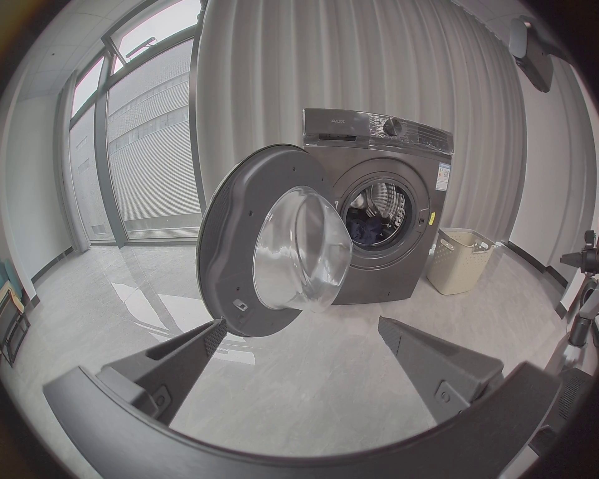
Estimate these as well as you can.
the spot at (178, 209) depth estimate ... 1.324 meters
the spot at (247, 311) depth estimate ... 0.267 meters
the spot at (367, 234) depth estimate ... 0.727 meters
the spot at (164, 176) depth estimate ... 1.170 meters
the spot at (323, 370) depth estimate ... 0.493 meters
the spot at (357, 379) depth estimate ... 0.449 meters
